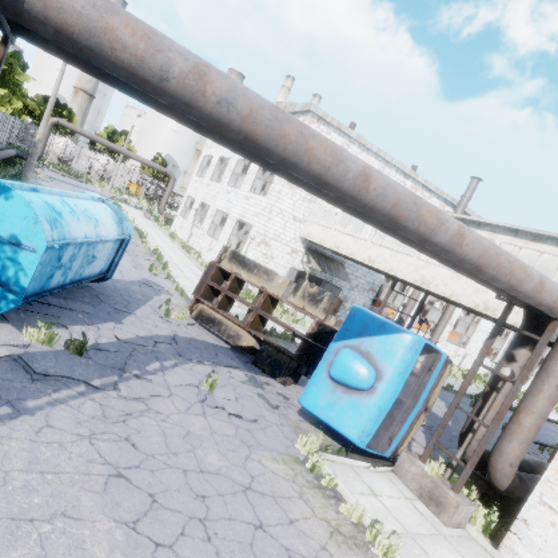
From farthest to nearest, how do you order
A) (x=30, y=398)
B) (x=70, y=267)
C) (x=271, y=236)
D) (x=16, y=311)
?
(x=271, y=236)
(x=70, y=267)
(x=16, y=311)
(x=30, y=398)

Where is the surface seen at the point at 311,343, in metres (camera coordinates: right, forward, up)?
(0.86, 11.58, -1.78)

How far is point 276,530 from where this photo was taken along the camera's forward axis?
6291mm

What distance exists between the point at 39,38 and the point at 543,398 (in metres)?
10.8

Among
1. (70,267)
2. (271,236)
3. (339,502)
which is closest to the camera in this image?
(339,502)

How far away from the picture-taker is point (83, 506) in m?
5.05

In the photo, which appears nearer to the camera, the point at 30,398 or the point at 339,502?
the point at 30,398

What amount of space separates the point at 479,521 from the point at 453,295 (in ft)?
27.7

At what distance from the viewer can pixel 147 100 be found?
5185mm

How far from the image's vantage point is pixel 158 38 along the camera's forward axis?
4.23 metres

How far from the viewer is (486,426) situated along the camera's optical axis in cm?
918

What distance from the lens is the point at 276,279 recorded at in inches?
551

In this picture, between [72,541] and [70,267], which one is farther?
[70,267]

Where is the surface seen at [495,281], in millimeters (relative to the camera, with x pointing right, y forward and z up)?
(3695, 7567, -56)

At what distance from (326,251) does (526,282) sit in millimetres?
20407

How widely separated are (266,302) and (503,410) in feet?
23.9

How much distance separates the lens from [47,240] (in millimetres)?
8220

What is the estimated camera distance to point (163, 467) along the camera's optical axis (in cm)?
648

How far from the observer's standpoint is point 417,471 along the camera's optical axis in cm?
978

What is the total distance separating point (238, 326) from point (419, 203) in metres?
8.89

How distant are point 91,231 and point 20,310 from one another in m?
2.55

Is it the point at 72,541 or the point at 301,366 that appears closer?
the point at 72,541

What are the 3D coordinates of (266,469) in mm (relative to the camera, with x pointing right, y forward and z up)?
(-253, 7821, -3578)
